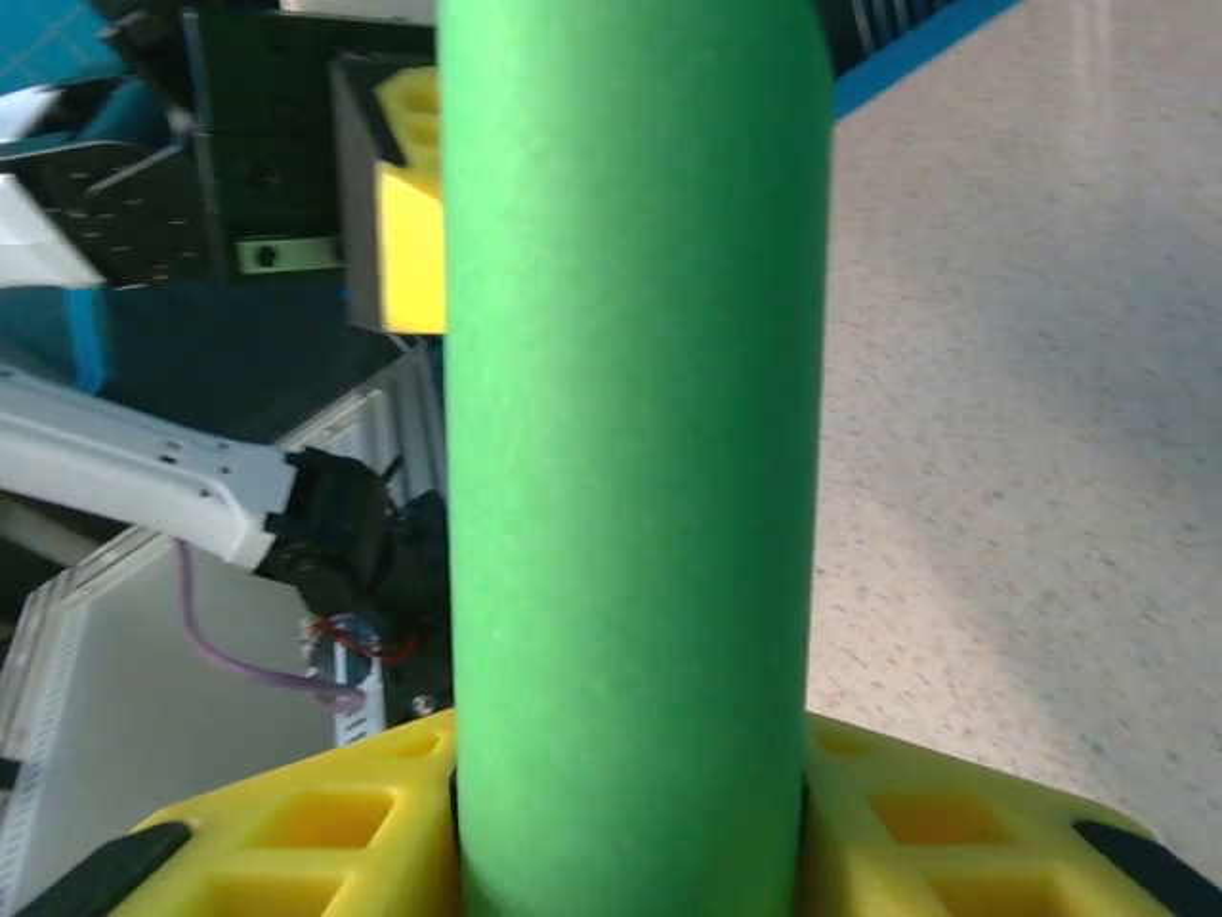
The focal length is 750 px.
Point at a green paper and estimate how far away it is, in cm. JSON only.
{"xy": [638, 144], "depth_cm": 5.1}
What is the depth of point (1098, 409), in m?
0.407
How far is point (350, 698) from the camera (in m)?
0.543
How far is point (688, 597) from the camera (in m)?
0.056
